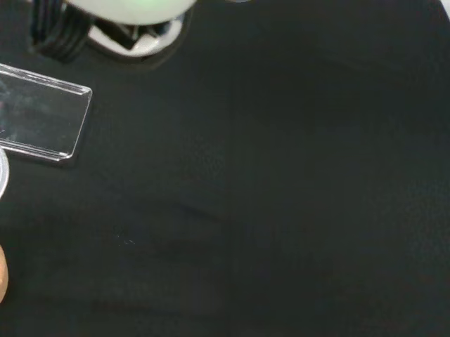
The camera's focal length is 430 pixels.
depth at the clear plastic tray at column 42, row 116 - 44.6 centimeters
